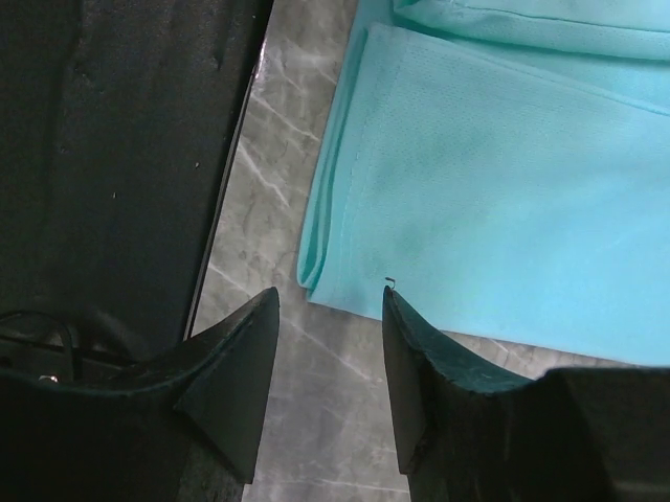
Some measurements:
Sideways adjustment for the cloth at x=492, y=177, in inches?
right 2.8in
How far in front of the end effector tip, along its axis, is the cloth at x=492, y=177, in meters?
0.061m
